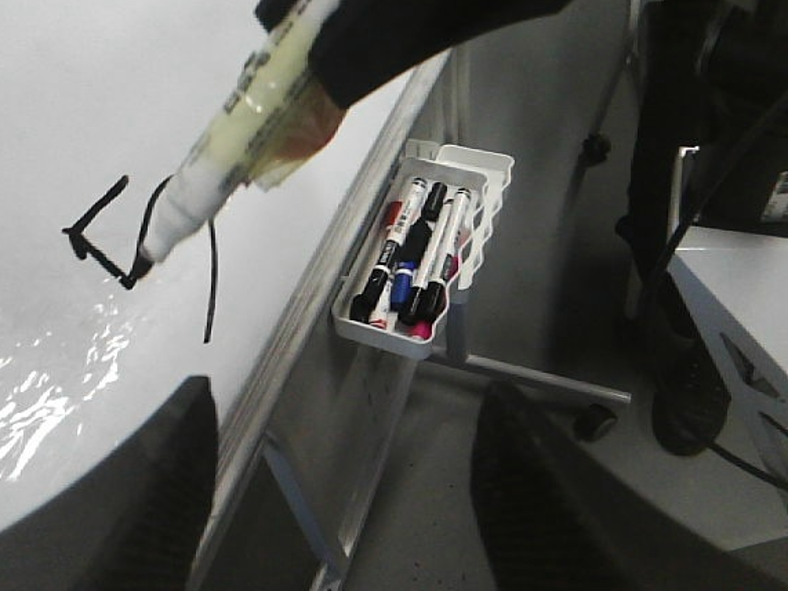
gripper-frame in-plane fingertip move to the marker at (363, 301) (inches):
0.7 right, 6.8 down
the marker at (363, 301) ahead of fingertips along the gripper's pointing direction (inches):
15.6
